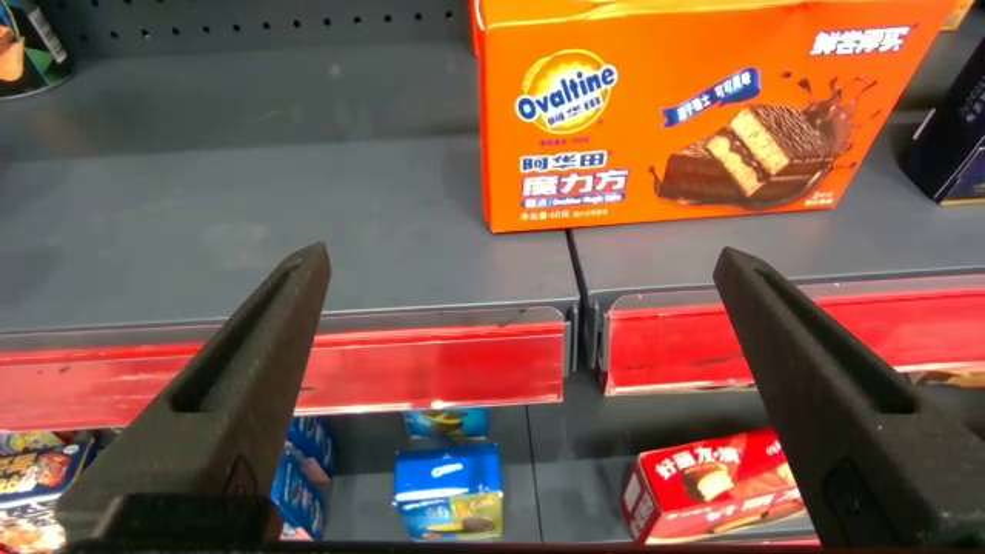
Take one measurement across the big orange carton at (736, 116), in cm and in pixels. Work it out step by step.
Real span ≈ 17.4 cm
Edges: (480, 116), (887, 116)
Span in the image = 887 - 480 = 407 px
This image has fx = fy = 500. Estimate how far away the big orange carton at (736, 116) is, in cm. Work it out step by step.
Distance = focal length · real span / span in the image = 500 · 17.4 / 407 = 21.4 cm
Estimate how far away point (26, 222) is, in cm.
27.8
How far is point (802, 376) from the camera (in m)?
0.09
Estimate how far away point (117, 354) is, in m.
0.22
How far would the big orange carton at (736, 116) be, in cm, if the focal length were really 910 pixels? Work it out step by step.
Distance = focal length · real span / span in the image = 910 · 17.4 / 407 = 38.9 cm
